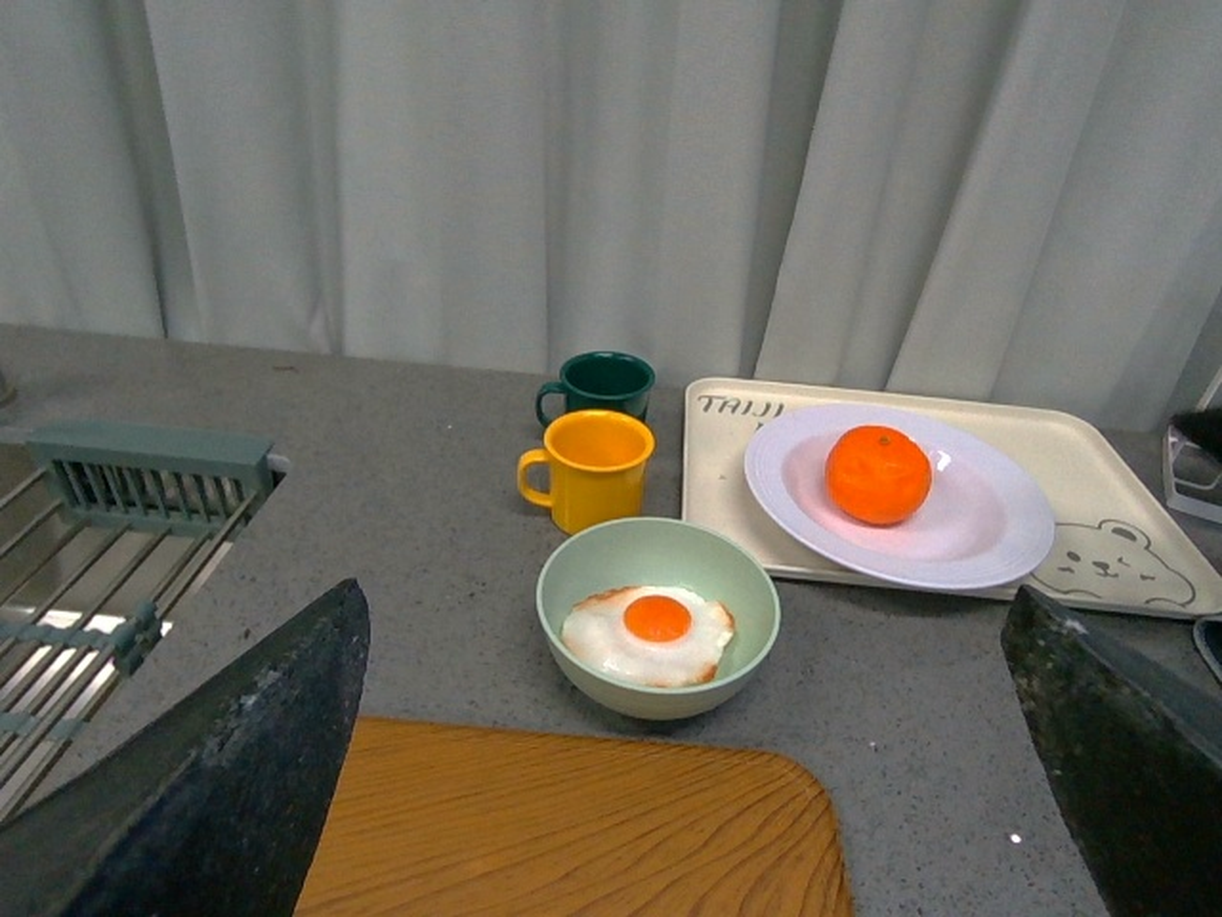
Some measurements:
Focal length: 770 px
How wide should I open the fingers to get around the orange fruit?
7.3 cm
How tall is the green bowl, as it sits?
5.4 cm
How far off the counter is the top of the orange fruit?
6.6 cm
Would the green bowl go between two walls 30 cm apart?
yes
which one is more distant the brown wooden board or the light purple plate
the light purple plate
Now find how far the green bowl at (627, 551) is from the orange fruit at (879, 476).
19.8 cm
